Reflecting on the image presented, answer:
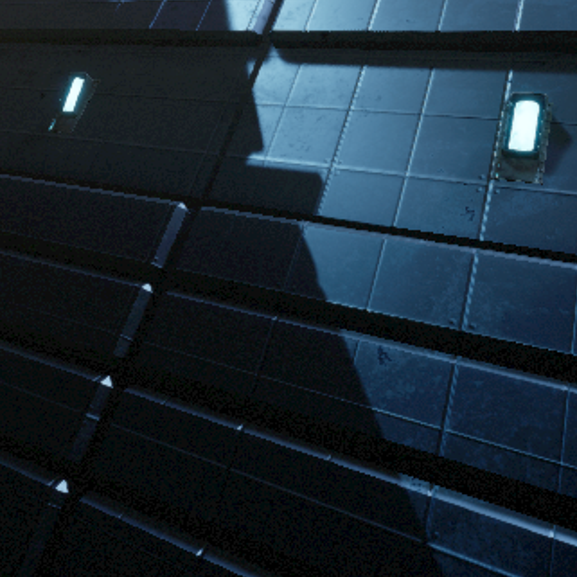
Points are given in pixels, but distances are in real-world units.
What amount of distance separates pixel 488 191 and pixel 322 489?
2933 mm

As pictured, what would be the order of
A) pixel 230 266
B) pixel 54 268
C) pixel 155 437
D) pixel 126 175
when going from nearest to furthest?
pixel 155 437 < pixel 230 266 < pixel 54 268 < pixel 126 175

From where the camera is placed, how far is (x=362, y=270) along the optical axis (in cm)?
511

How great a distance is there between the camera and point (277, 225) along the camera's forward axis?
5.50m

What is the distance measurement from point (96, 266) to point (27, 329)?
929mm

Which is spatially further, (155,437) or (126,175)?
(126,175)

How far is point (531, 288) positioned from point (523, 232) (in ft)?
2.09

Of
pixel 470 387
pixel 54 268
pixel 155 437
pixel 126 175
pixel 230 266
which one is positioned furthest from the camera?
pixel 126 175

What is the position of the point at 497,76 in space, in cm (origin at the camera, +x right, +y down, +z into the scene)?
(210, -217, 575)

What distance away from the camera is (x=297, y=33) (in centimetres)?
645

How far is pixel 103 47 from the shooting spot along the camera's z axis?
7581 mm

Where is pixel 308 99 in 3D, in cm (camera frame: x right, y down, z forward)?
(22, -214, 626)

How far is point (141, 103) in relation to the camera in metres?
6.94

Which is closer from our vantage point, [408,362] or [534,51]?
[408,362]

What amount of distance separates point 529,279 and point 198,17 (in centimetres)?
511

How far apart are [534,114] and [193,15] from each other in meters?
4.36

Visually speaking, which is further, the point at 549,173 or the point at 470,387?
the point at 549,173

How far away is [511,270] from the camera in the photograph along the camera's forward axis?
189 inches

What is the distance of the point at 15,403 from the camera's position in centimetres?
550

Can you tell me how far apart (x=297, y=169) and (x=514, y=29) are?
2589 mm

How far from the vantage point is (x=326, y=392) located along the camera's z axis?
4.81 m

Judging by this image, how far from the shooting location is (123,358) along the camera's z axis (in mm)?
5473

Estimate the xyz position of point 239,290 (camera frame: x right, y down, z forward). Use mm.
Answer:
(-466, -14, 5403)
